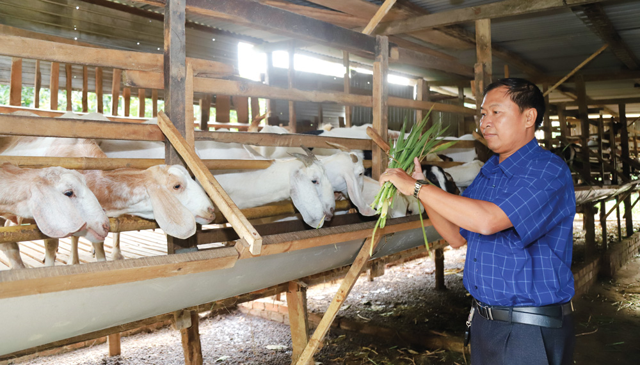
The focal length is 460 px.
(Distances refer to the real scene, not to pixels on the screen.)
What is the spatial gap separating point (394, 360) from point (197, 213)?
11.8 ft

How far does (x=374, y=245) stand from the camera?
2.94m

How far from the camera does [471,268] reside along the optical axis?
2318 mm

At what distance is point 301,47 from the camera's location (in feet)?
24.4

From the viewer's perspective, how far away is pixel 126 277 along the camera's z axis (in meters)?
1.62

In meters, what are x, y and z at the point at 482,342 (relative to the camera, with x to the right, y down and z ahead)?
(0.79, 0.78, 2.25)

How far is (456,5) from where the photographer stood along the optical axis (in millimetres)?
5395

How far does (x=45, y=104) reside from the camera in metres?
18.7

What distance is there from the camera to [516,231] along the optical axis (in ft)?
6.85

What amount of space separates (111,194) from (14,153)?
126 cm

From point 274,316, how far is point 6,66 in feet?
17.7

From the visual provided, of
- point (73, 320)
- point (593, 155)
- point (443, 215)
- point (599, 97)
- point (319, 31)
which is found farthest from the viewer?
point (599, 97)

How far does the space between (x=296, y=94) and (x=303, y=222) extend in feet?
2.89

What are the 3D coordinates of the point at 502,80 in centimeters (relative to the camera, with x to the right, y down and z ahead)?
(90, -50, 228)

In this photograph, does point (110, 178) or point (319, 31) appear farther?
point (319, 31)

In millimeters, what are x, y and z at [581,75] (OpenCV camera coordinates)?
(4746, -1952, 8430)

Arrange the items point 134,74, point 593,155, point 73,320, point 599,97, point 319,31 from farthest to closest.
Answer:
point 599,97 > point 593,155 > point 319,31 > point 134,74 > point 73,320

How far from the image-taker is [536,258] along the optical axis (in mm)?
2143

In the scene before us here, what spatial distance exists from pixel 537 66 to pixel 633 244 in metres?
5.61

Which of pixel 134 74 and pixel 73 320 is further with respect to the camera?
pixel 134 74

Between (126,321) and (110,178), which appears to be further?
(110,178)

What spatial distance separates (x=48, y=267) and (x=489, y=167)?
6.77ft

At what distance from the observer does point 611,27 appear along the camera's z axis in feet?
19.8
